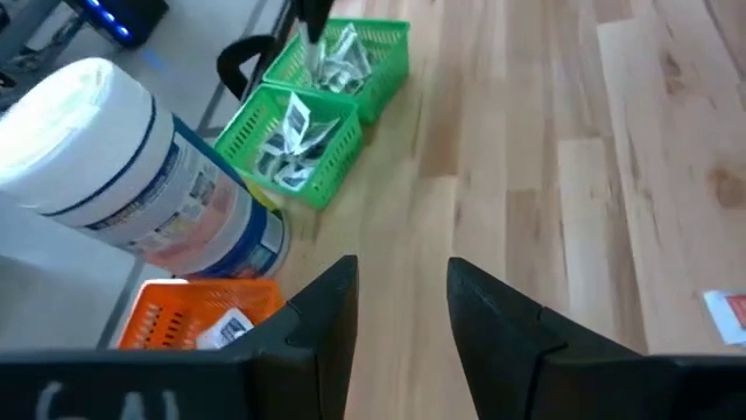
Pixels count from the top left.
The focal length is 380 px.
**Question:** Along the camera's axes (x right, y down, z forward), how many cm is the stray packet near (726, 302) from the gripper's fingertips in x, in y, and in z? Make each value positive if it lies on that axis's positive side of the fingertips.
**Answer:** 21.3, 3.8, 12.8

